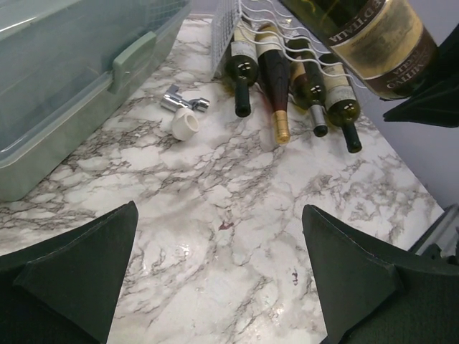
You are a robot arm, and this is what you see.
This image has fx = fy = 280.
- Trimming a strip off just one side edge, which side, left or right, would you crop to cut out the white cap located at (185, 125) but keep the wine bottle located at (273, 62)?
= left
- If paint floods the photo upward from the bottom, does the wine bottle located at (273, 62) stay clear of it longer than the white cap located at (185, 125)?
= yes
- To swap the places of the wine bottle located at (273, 62) and the white cap located at (185, 125), which way in the image must the wine bottle located at (273, 62) move, right or left?
= left
